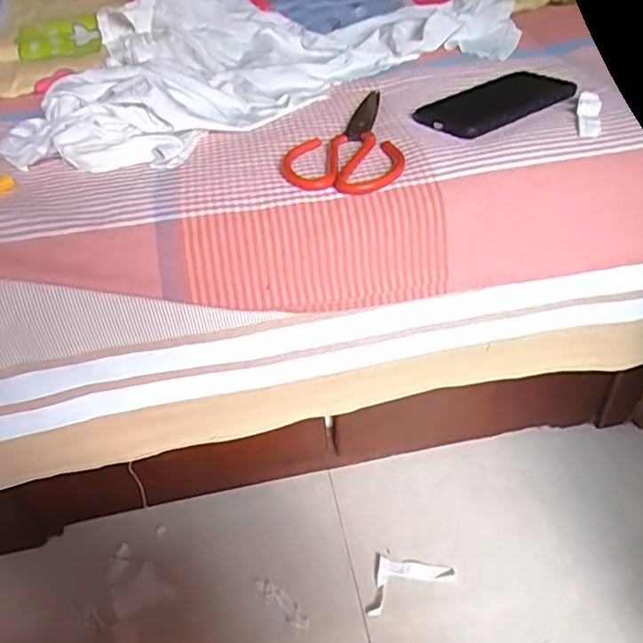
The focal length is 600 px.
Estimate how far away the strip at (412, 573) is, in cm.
78.3
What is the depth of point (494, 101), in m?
0.616
